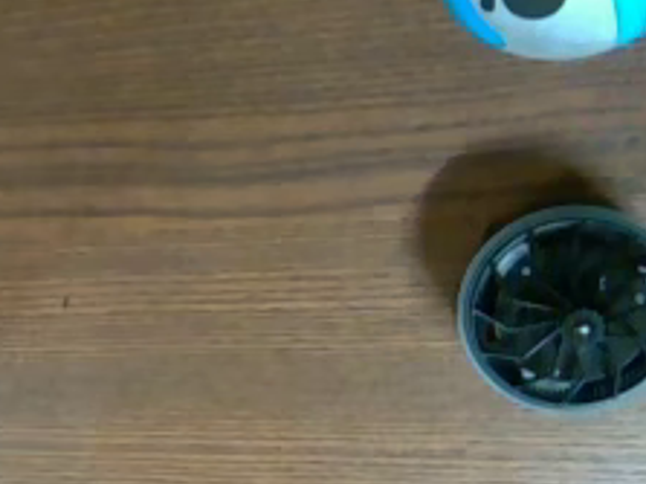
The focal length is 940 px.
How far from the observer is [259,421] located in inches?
11.25

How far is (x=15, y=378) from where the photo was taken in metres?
0.29

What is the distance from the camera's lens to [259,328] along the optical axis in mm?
281

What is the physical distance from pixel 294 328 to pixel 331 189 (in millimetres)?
42

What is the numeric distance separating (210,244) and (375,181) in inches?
1.97

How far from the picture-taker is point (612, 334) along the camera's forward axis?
9.73 inches

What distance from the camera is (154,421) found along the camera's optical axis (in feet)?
0.94

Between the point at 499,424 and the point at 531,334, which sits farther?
the point at 499,424

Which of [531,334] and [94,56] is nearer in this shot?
[531,334]

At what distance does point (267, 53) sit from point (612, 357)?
118 millimetres

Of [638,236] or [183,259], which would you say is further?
[183,259]

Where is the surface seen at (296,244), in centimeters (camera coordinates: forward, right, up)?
(27.7, -0.8, -0.1)

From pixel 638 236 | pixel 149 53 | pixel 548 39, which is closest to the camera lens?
pixel 548 39

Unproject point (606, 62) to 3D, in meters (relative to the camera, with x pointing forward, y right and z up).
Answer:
(0.264, 0.069, 0.045)

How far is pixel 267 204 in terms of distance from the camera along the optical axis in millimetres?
275

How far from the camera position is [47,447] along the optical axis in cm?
29.2

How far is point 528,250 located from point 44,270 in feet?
0.45

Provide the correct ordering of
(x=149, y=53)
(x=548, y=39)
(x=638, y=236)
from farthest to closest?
1. (x=149, y=53)
2. (x=638, y=236)
3. (x=548, y=39)

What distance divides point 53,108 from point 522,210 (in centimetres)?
13.5

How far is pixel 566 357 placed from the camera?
248 mm

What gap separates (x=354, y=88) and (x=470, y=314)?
68 millimetres

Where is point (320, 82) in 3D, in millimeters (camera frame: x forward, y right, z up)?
(269, -2, 44)

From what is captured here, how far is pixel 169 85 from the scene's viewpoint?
271mm
